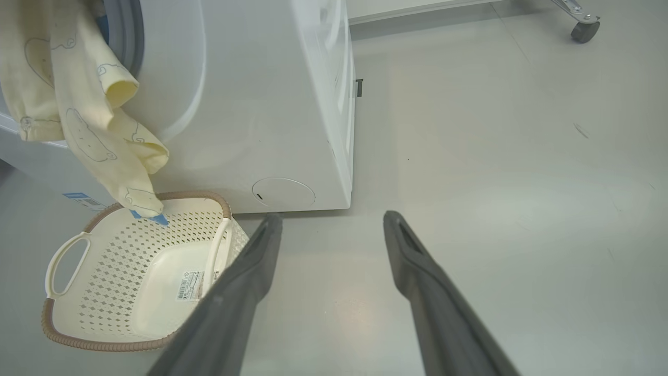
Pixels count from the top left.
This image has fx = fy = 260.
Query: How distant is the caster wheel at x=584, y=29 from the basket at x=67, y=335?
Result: It comes to 123.9 centimeters.
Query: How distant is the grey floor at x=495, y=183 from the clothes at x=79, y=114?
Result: It comes to 63.5 centimeters.
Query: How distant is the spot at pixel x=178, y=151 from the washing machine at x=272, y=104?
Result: It comes to 17.7 centimeters.
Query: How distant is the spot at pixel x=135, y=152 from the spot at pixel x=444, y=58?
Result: It comes to 75.0 centimeters.
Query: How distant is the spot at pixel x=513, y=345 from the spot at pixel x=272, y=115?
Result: It comes to 43.6 centimeters.
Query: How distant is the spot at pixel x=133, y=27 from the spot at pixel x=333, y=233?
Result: It comes to 39.6 centimeters.
